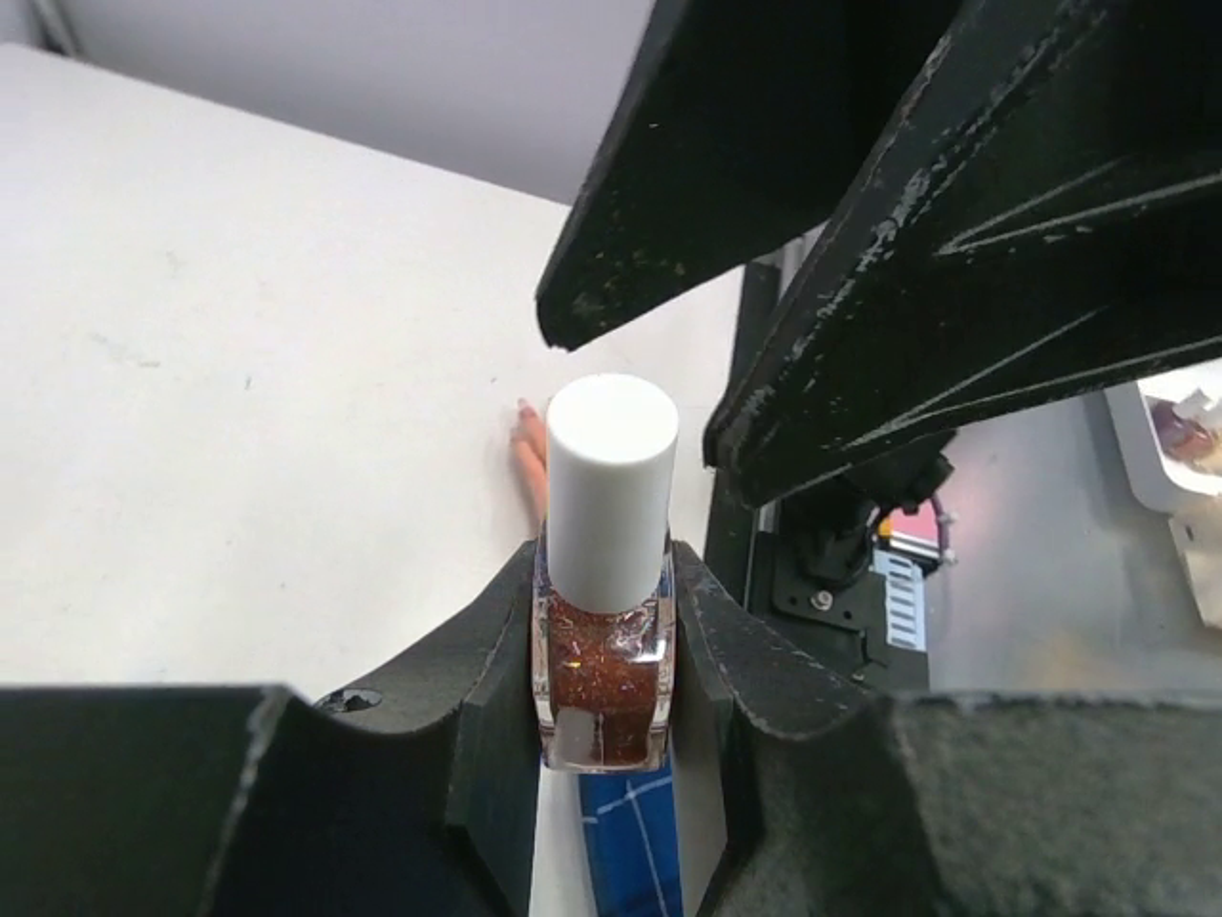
With pixel x increasing to the right, is the image centre's x minus the small bottle near <1186, 440>'s x-coordinate positive or negative?
Answer:
negative
If this image were rotated a full 360 degrees, on which side of the white cap near <613, 425> would the small bottle near <1186, 440> be, left or right?
Answer:
right
